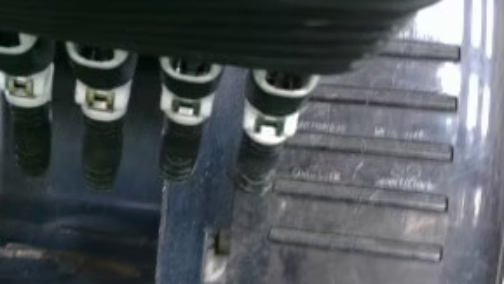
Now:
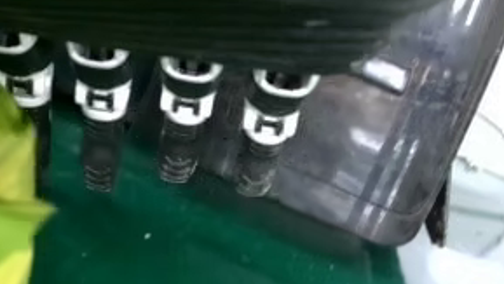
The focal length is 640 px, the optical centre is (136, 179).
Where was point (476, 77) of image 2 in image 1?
out of view
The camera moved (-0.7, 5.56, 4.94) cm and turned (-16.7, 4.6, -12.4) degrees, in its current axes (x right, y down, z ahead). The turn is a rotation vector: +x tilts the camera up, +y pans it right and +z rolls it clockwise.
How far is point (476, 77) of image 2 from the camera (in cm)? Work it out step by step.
In image 1: out of view, so can't triangulate
Depth by eye ~ 18.6 cm
